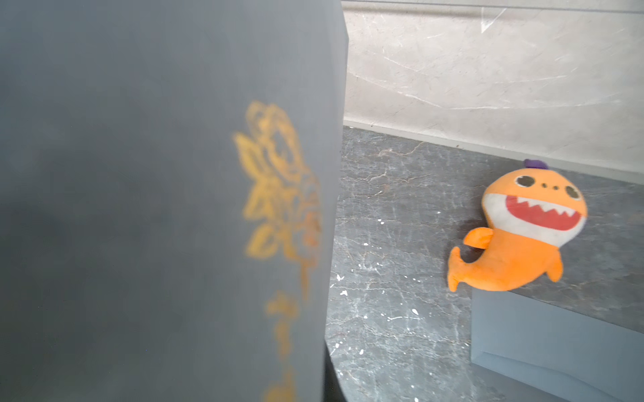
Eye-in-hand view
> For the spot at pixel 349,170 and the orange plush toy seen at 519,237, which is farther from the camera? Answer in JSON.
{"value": "spot at pixel 349,170"}
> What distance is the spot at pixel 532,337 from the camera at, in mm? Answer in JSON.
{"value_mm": 324}
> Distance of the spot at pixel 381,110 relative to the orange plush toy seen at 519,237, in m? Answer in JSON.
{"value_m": 0.346}
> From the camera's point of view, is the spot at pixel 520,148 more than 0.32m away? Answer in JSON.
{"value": true}
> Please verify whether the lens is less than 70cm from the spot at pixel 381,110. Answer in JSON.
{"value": true}
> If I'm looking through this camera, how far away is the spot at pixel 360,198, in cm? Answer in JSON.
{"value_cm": 45.6}
